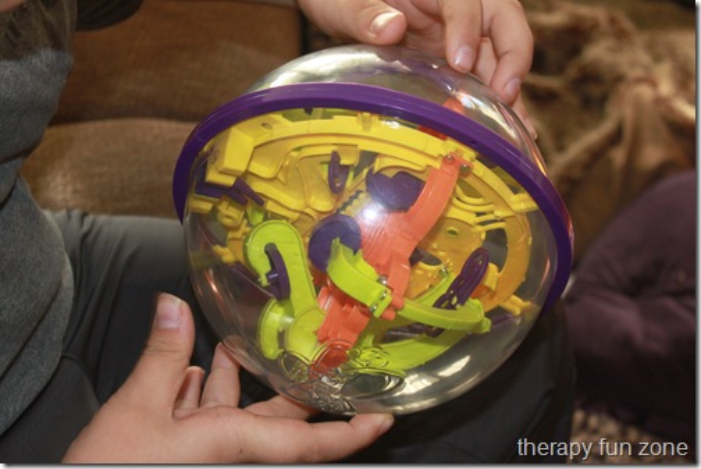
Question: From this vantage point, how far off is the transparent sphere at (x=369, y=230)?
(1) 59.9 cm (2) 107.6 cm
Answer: 1

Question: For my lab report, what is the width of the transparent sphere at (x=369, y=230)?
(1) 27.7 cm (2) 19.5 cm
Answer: 2

